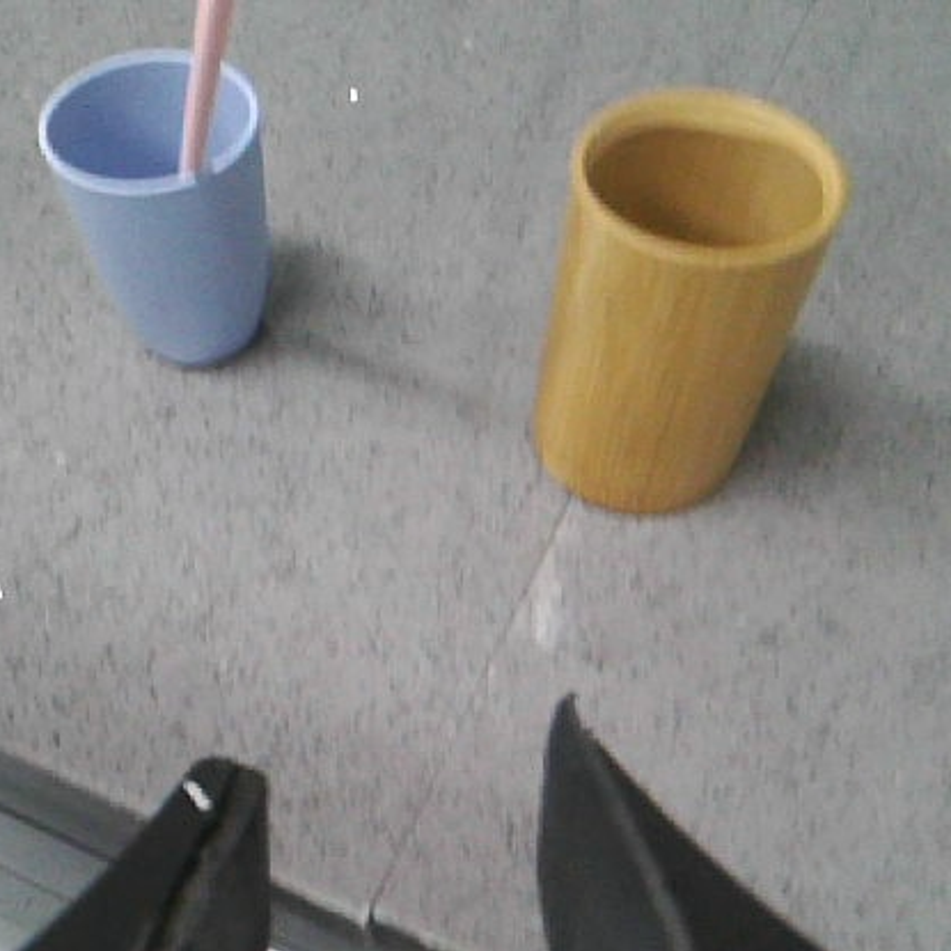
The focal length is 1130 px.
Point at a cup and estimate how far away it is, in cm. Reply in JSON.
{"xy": [161, 207], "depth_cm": 38.8}
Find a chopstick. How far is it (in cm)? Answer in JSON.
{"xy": [209, 81], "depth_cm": 34.3}
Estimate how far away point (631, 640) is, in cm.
39.9
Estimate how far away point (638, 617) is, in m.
0.404
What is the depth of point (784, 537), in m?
0.422
